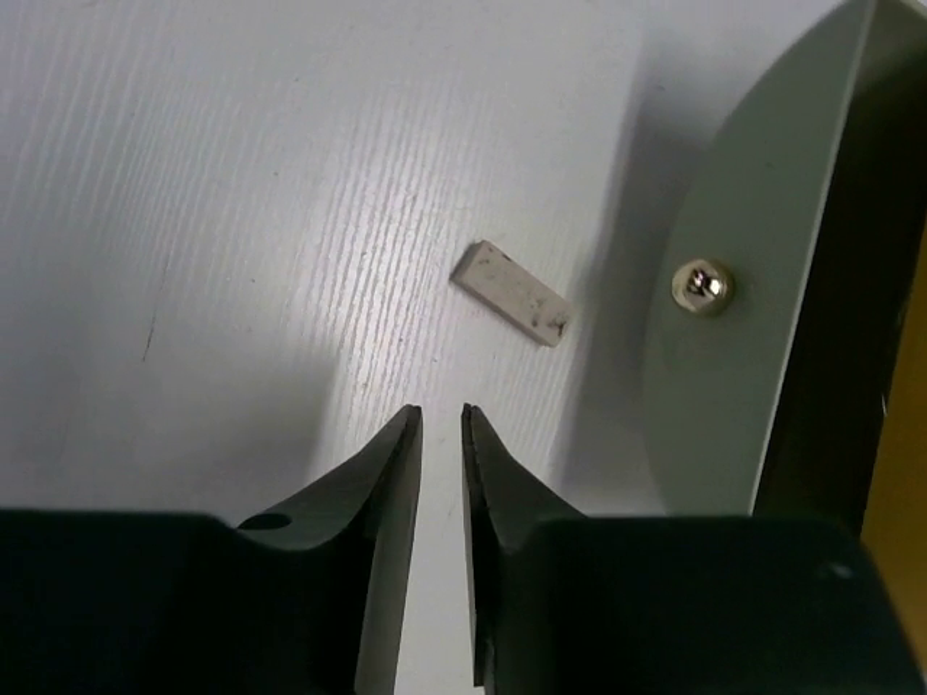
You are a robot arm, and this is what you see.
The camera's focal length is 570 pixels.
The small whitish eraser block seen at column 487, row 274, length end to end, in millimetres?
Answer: Approx. 55 mm.
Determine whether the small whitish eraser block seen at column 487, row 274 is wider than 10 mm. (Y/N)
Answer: Y.
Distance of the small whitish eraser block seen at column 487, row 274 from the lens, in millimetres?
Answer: Approx. 236 mm.
